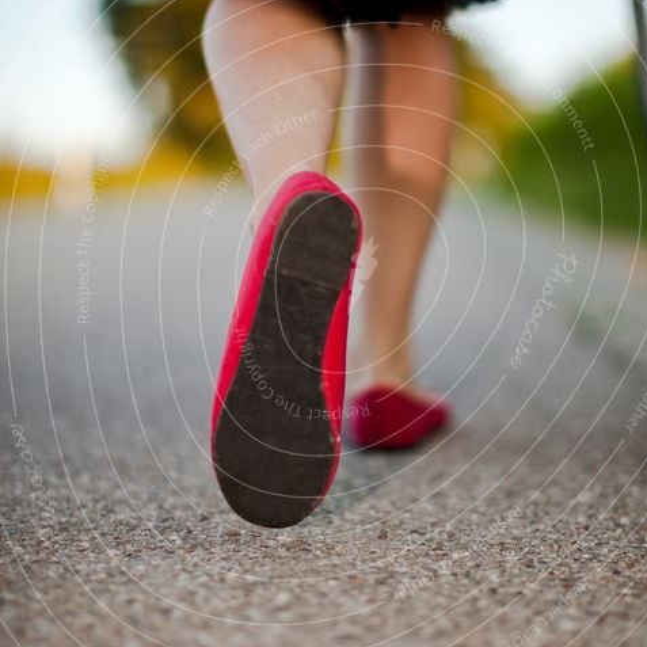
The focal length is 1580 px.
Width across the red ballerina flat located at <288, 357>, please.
0.08 meters
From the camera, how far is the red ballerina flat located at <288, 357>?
1.02 meters
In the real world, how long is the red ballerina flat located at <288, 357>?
0.23 meters
